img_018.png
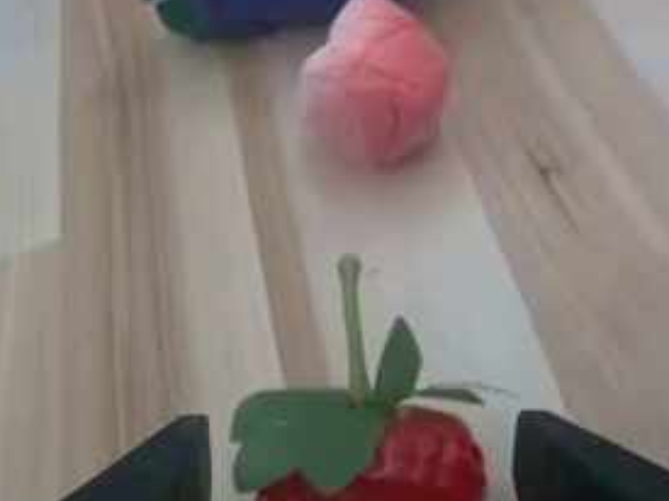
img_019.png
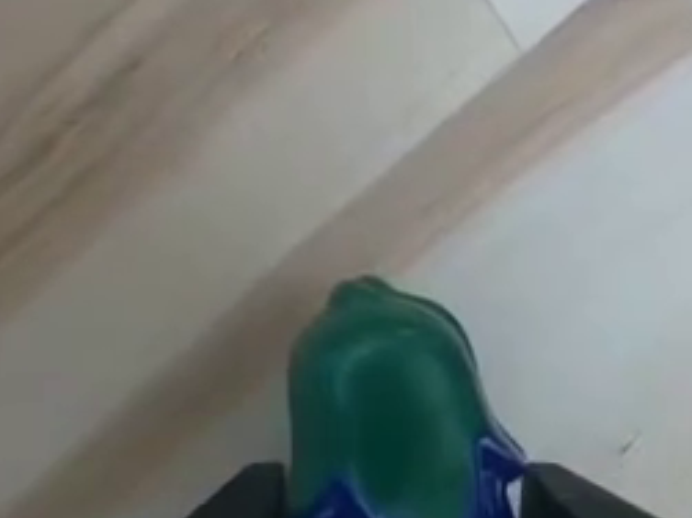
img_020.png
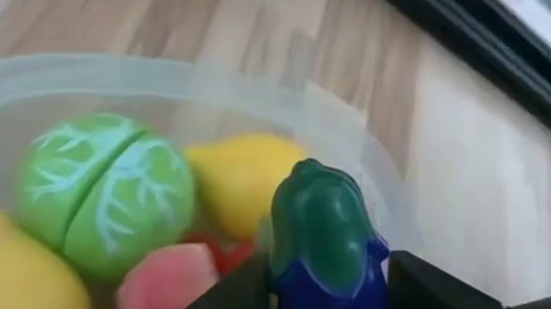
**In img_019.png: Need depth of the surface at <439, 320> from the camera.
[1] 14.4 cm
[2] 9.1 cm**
2

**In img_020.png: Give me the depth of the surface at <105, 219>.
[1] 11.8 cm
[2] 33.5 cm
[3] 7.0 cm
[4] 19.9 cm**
1

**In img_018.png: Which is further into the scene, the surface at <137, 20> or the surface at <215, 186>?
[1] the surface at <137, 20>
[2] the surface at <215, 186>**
1

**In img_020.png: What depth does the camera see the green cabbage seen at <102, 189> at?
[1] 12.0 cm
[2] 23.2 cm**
1

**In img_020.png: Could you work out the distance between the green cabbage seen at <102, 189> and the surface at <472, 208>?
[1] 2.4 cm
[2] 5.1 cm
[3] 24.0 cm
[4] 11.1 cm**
3

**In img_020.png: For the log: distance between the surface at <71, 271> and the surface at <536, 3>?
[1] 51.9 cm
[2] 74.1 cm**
1

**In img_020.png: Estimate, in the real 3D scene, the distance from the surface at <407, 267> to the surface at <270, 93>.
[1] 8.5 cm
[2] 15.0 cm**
2

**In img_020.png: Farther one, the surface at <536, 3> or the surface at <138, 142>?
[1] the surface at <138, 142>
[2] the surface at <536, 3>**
2

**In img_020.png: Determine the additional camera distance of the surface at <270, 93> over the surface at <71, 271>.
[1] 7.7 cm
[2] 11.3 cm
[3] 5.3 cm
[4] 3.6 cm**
2

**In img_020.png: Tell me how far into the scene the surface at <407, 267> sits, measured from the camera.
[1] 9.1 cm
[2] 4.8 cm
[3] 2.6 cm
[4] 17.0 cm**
1

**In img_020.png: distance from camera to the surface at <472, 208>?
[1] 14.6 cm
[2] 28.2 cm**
2

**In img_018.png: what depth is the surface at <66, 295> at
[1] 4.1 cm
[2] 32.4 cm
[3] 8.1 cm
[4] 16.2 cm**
4

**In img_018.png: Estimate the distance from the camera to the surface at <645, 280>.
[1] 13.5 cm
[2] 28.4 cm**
1

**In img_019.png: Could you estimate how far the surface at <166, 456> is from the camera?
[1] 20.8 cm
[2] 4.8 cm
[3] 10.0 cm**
3

